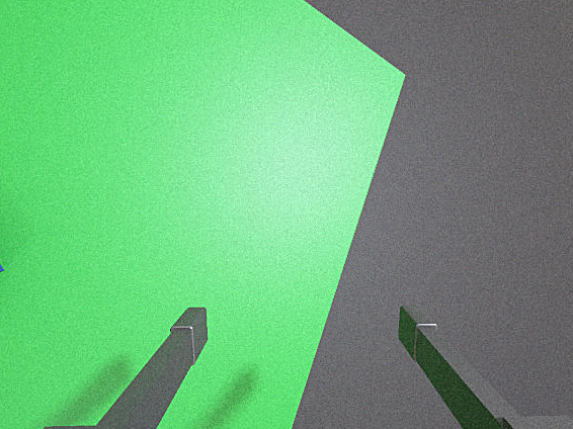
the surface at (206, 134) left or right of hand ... Left
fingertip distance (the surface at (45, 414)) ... 0.19m
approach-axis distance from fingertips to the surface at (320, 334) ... 0.11m
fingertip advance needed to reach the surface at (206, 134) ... 0.13m
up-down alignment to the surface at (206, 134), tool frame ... 0.11m up
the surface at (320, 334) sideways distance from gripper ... 0.02m right
